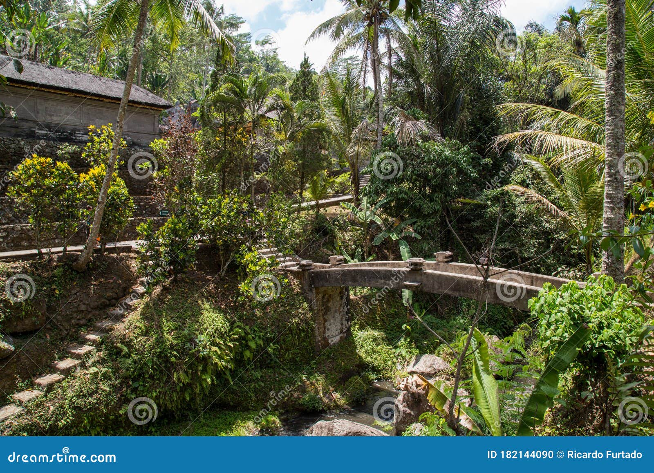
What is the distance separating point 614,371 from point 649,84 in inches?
275

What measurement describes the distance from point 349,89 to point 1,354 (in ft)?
57.3

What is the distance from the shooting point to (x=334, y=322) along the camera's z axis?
1628 cm

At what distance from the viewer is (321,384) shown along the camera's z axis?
14.1 meters

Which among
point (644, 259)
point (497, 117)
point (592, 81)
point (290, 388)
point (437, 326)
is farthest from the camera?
point (497, 117)

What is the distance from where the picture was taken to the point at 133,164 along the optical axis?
20.2m

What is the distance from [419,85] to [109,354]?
732 inches

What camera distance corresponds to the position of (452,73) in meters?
20.7

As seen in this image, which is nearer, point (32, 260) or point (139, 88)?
point (32, 260)

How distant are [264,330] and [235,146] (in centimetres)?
747

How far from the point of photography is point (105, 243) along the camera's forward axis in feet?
45.0

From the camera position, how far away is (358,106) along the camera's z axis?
925 inches

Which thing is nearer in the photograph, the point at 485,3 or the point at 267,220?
the point at 267,220

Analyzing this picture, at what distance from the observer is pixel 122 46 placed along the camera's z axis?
3597 centimetres

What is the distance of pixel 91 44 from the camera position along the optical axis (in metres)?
12.0

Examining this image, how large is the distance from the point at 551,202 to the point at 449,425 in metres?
11.2

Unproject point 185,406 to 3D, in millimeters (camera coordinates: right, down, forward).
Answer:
(-3854, 4640, 11633)

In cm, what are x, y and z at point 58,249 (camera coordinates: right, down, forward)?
(-847, 41, 1344)

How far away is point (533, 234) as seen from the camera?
57.7 feet

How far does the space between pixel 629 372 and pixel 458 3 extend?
1968 cm

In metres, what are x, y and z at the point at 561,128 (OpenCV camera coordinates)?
(6.96, -3.19, 12.64)

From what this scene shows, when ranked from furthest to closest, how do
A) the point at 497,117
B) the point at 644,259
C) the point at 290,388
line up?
the point at 497,117
the point at 290,388
the point at 644,259

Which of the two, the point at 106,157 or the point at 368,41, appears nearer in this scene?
the point at 106,157
